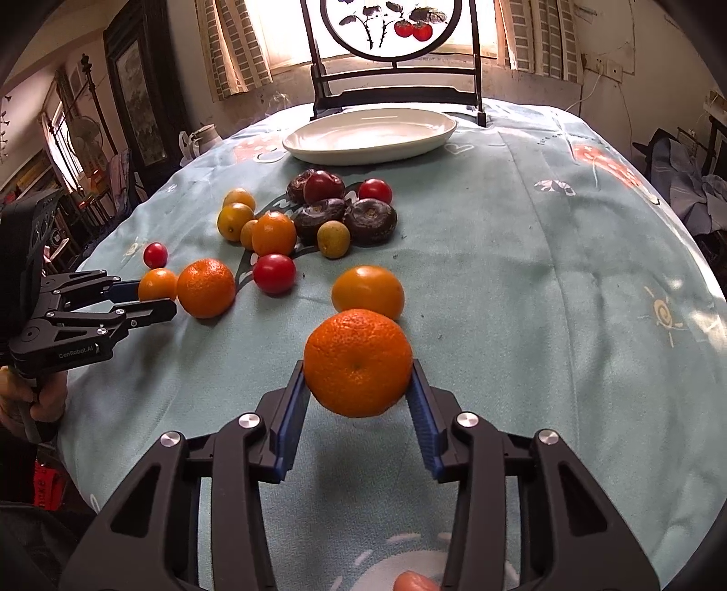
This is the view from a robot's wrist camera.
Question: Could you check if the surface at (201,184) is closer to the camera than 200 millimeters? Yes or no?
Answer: no

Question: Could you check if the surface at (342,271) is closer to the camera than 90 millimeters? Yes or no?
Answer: no

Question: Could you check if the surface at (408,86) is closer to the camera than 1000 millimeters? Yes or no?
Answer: yes

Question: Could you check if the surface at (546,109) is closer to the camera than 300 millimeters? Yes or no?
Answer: no

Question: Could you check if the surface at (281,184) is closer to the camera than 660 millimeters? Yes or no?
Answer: yes

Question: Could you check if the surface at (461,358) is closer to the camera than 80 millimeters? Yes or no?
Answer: no

